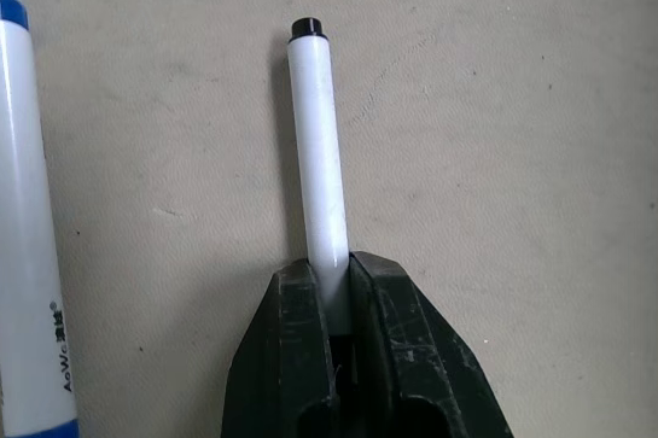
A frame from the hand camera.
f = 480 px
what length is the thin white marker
6.8 centimeters
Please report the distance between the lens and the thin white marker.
9.8 centimeters
